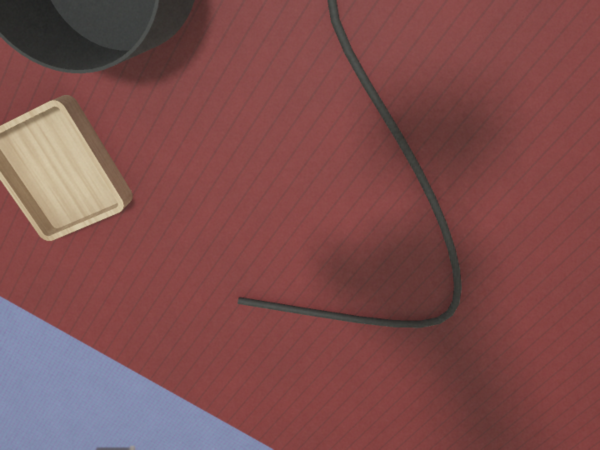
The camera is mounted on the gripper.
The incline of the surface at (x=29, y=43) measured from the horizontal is 89 deg.
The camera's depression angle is 64 deg.
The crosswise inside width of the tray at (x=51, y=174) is 7 cm.
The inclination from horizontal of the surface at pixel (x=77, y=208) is 0 deg.
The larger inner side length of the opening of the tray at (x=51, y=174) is 8 cm.
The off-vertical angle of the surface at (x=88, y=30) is 90 deg.
